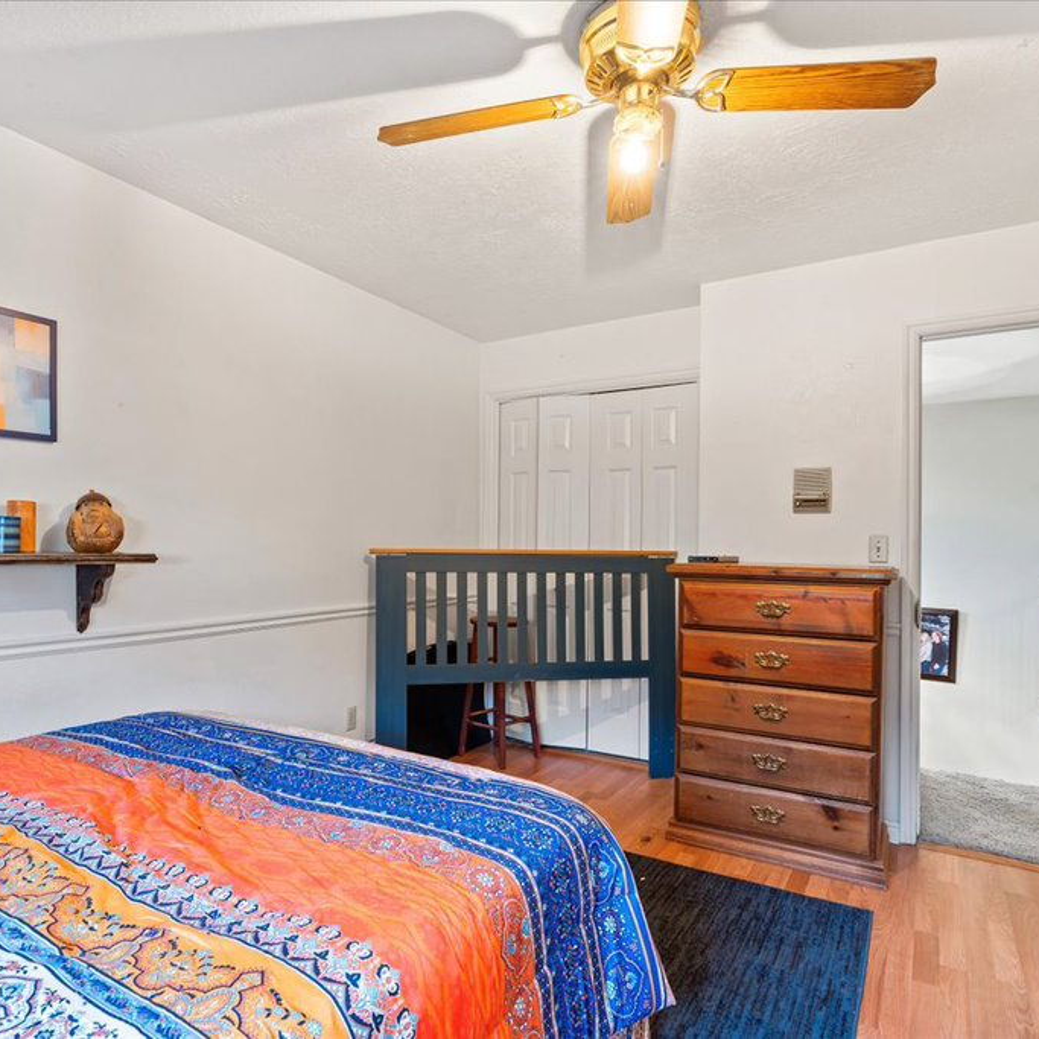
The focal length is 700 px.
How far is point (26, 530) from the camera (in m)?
1.992
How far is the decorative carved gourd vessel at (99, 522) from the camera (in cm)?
210.4
